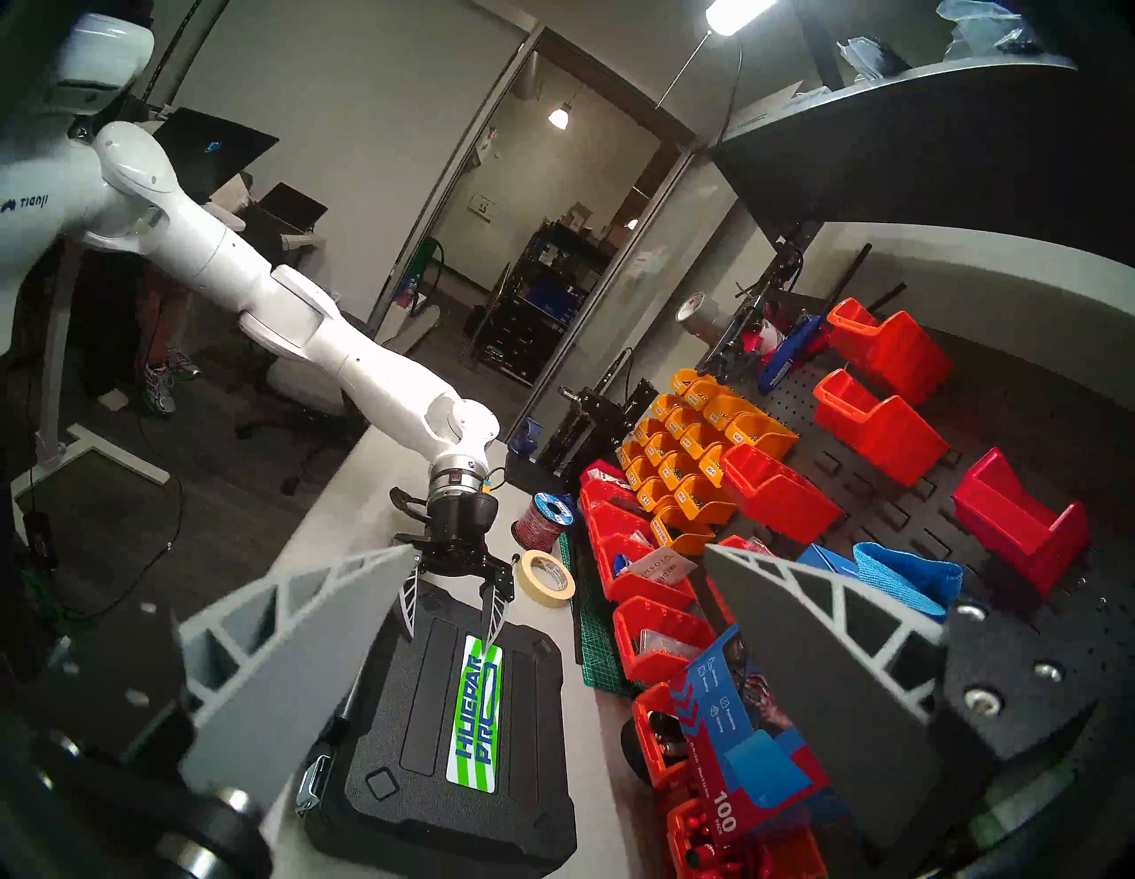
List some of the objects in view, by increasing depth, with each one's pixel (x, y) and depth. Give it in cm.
- black plastic tool case: [388, 802], 26.4 cm
- blue cloth: [929, 587], 31.9 cm
- red plastic bin: [663, 777], 41.4 cm
- red plastic bin: [888, 433], 45.7 cm
- red plastic bin: [896, 352], 49.7 cm
- red plastic bin: [767, 491], 54.1 cm
- red plastic bin: [638, 613], 62.8 cm
- green cutting mat: [602, 668], 67.6 cm
- red plastic bin: [620, 589], 68.6 cm
- yellow plastic bin: [757, 429], 77.5 cm
- black laptop: [204, 151], 79.2 cm
- masking tape roll: [540, 575], 79.5 cm
- yellow plastic bin: [702, 503], 80.6 cm
- yellow plastic bin: [670, 526], 83.6 cm
- yellow plastic bin: [700, 436], 86.9 cm
- yellow plastic bin: [677, 465], 90.1 cm
- yellow plastic bin: [680, 420], 96.2 cm
- yellow plastic bin: [663, 405], 107.2 cm

